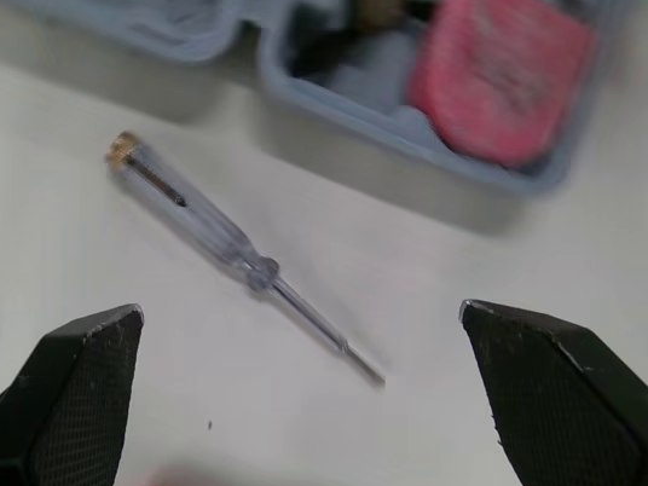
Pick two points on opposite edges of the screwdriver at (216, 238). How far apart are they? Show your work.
Real span ≈ 12.4 cm
Endpoints: (112, 144), (377, 384)
Span in pixels = √((377 − 112)² + (384 − 144)²) = 358 px
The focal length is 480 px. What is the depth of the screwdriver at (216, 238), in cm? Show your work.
Depth = focal length × real span / span in pixels = 480 × 12.4 / 358 = 16.6 cm
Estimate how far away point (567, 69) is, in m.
0.166
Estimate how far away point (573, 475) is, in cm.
6.7
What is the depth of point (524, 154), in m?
0.163
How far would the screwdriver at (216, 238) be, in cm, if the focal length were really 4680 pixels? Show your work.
Depth = focal length × real span / span in pixels = 4680 × 12.4 / 358 = 162.1 cm
